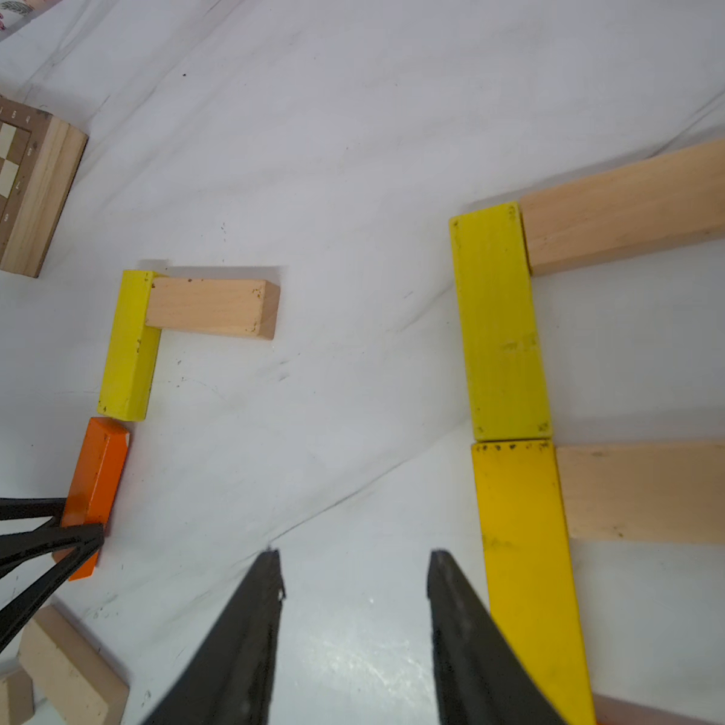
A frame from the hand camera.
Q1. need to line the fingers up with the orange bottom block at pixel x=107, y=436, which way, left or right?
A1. left

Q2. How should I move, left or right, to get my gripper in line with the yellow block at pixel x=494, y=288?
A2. right

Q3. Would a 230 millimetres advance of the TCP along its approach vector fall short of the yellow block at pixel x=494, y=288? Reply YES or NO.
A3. NO

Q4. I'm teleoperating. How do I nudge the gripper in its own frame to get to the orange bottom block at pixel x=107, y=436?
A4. 149 millimetres left, 67 millimetres down, 135 millimetres forward

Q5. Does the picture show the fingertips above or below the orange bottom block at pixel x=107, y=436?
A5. below

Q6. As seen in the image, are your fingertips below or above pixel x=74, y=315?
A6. below

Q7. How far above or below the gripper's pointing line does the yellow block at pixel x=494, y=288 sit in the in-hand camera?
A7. 35 millimetres up

